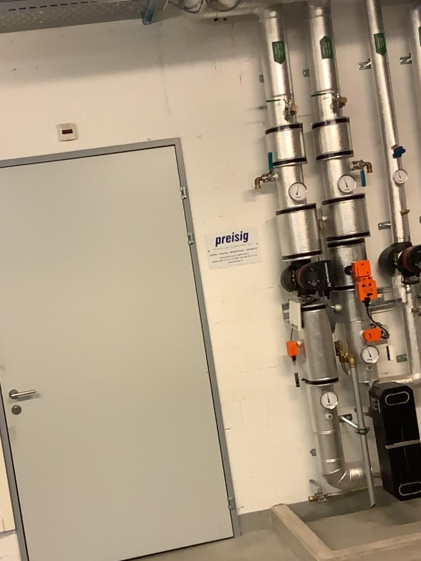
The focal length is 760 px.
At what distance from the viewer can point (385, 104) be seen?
173 inches

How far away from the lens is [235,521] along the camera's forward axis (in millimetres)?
4248

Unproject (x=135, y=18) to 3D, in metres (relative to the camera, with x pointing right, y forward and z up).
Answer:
(-0.38, 3.83, 1.31)

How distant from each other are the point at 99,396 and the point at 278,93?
192cm

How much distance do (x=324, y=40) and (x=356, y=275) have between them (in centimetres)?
134

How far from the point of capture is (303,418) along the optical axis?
171 inches

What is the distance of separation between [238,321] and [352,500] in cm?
122

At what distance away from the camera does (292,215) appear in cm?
406

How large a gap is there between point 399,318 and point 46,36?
249 centimetres

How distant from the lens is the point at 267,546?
13.2ft

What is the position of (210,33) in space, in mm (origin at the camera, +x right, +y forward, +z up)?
(-3, 4197, 1354)

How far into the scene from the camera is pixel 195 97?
4179 millimetres

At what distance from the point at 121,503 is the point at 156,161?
188cm

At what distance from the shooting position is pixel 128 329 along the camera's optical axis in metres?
4.10

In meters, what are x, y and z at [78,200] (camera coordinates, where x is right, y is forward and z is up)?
(-0.71, 4.04, 0.43)

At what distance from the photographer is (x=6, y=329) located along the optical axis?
156 inches

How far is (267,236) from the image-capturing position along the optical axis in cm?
426
